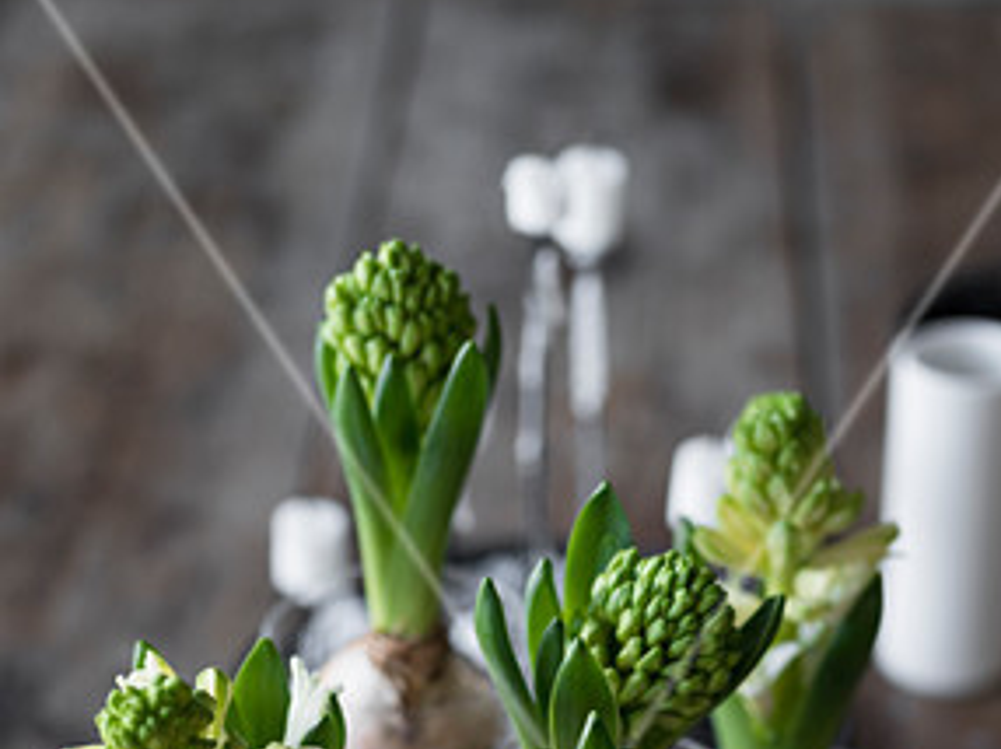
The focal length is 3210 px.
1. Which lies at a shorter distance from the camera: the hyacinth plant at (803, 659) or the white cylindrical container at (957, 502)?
Looks like the hyacinth plant.
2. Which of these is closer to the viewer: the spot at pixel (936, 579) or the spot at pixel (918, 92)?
The spot at pixel (936, 579) is the nearer one.
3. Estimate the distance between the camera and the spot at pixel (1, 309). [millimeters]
I'd estimate 1287 mm.
